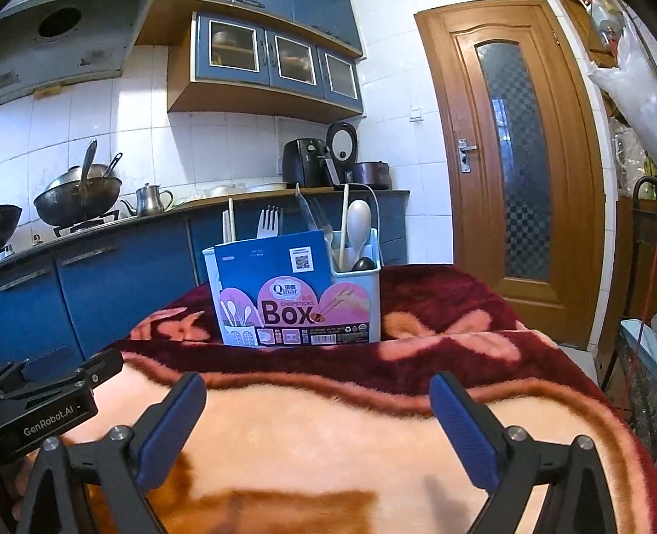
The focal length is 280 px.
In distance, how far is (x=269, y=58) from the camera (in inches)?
40.87

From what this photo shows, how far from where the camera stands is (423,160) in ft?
4.770

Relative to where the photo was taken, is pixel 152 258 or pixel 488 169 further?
pixel 488 169

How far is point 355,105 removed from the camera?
1525 millimetres

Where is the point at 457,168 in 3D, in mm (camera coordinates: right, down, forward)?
(678, -531, 1316)

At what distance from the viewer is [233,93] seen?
1.039 m

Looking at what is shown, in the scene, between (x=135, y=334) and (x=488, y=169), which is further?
(x=488, y=169)

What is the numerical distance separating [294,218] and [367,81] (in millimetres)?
1213

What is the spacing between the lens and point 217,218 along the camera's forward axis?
762mm

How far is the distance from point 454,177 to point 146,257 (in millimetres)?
1415

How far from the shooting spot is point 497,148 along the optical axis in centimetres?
114.3

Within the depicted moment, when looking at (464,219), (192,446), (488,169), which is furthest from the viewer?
(464,219)

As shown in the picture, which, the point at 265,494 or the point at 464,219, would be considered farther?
the point at 464,219

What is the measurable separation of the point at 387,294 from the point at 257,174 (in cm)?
122.9

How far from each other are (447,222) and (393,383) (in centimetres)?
142.9

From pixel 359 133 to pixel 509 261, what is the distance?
117.3 cm

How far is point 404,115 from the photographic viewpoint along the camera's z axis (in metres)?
1.442

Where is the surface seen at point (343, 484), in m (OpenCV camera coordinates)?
(0.010, 0.116, 0.119)

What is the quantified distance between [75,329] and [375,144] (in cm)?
171.7

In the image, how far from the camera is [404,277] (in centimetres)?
50.2

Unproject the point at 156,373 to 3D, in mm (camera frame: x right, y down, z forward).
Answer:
(-182, 109, 242)

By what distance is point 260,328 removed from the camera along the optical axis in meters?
0.291

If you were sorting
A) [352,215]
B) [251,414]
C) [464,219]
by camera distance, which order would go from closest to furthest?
[251,414] → [352,215] → [464,219]
